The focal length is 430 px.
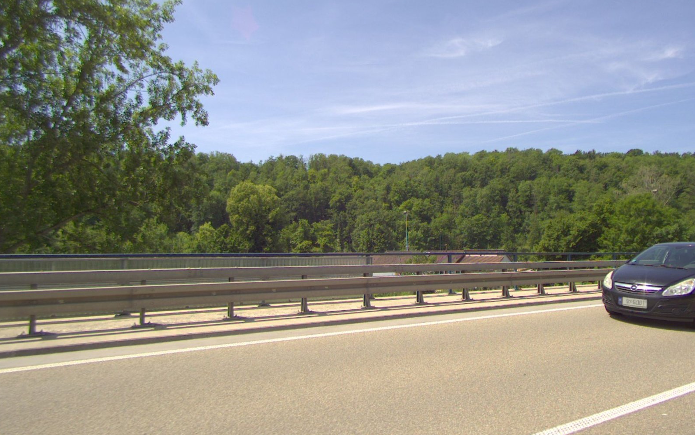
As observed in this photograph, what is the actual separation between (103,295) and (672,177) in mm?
81548

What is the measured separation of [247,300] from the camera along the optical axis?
27.0 feet

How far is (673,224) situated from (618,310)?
47.8 meters

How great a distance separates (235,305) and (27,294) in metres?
3.01

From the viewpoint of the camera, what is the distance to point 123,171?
20.0 meters

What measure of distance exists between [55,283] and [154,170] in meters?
14.4

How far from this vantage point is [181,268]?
6.68 meters

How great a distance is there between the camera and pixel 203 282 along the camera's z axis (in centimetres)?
661

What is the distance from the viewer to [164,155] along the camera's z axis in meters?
21.3

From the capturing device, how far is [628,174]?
6711 centimetres

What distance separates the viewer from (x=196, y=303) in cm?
784

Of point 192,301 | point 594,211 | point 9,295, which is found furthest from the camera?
point 594,211

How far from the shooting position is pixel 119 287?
20.0ft

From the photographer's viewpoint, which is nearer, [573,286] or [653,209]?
[573,286]

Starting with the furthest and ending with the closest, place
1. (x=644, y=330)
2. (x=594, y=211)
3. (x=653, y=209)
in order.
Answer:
(x=594, y=211) > (x=653, y=209) > (x=644, y=330)

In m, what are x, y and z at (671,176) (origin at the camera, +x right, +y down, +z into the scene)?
(50.98, -6.24, 67.12)

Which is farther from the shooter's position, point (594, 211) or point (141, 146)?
point (594, 211)

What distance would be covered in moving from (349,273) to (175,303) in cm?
312

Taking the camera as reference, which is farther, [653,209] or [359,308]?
[653,209]

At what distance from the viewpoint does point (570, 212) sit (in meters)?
72.9

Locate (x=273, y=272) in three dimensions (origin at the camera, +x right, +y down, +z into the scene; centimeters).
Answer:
(-147, 104, 847)

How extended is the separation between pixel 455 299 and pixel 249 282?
4.28 metres

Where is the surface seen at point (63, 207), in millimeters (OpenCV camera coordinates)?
(-10821, -376, 16519)
